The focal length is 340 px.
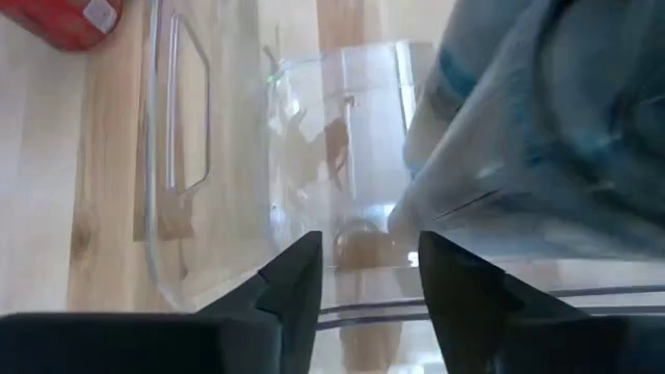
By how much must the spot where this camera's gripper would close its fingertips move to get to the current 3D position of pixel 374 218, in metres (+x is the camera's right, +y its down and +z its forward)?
(0.012, 0.000, 0.101)

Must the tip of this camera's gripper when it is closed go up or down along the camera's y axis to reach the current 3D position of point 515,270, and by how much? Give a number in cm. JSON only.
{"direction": "down", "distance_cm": 2.9}

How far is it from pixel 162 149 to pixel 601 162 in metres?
0.24

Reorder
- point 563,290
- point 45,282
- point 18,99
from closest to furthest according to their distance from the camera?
point 563,290, point 45,282, point 18,99

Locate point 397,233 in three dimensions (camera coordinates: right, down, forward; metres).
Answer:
(0.037, 0.027, 0.207)

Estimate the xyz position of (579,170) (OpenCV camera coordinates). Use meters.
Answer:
(0.053, -0.004, 0.073)

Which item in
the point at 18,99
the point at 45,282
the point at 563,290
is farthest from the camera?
the point at 18,99

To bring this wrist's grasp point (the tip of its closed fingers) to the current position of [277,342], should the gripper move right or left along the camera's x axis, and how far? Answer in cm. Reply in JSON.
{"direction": "left", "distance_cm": 2.0}

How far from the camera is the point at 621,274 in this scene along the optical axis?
0.629 ft

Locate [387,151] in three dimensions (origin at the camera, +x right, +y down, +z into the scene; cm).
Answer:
(3.2, -2.4, 21.7)

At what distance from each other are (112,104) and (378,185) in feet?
0.65

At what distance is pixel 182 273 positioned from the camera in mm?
213

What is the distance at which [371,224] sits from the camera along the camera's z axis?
209 millimetres

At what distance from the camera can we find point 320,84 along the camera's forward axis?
0.23 metres

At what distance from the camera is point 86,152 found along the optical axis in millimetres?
235

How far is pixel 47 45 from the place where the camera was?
25.4cm

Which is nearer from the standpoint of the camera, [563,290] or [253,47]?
[563,290]

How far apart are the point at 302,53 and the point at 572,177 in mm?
200

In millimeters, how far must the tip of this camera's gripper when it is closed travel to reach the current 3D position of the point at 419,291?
106

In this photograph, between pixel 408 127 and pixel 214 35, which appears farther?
pixel 214 35

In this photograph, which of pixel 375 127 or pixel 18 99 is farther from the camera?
pixel 18 99

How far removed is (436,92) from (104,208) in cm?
22.8

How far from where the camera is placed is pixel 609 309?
0.19 meters

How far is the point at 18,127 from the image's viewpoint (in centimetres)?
24.3

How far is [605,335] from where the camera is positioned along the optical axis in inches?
1.57

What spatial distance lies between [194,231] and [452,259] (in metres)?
0.18
